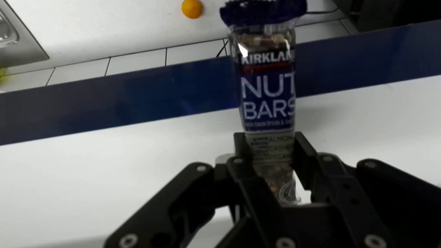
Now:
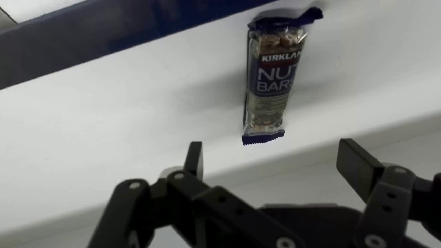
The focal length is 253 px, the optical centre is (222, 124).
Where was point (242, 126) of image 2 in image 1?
hidden
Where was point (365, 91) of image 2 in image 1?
hidden
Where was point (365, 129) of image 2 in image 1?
hidden
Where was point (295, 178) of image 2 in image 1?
hidden
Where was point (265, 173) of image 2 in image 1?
hidden
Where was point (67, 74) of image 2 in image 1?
[105, 132]
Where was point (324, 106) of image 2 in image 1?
hidden
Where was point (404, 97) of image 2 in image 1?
hidden
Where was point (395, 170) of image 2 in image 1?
on the gripper
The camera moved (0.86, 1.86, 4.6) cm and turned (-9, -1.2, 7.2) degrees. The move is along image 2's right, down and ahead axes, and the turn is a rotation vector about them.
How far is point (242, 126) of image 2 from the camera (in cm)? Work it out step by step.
In image 1: hidden, so can't triangulate
Depth ≈ 25.8 cm
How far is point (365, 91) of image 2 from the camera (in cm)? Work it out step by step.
In image 1: hidden, so can't triangulate
Depth ≈ 24.5 cm
